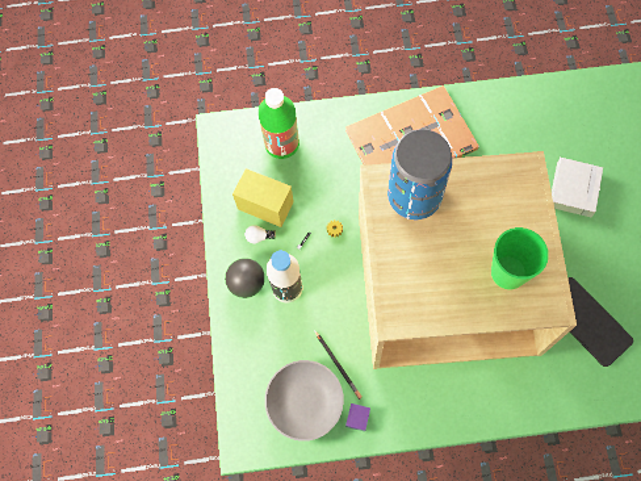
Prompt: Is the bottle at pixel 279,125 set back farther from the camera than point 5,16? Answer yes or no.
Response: No.

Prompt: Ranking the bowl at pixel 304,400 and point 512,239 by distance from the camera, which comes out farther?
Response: The bowl at pixel 304,400.

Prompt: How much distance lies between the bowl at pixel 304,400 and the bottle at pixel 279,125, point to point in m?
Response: Approximately 0.46 metres.

